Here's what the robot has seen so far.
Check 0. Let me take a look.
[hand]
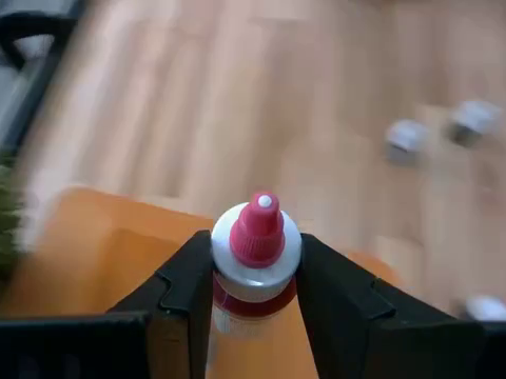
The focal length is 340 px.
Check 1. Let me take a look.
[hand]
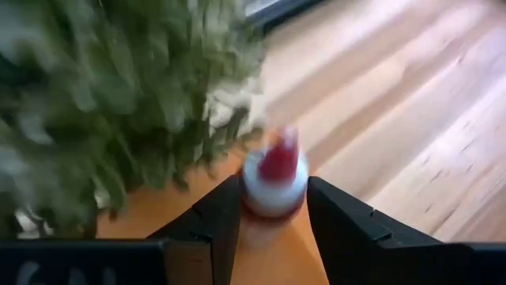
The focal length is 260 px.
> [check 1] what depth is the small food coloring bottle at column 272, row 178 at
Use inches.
3.8 inches
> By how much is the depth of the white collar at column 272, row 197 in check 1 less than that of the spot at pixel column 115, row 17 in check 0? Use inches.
13.2 inches
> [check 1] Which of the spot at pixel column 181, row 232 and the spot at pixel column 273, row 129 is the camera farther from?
The spot at pixel column 273, row 129
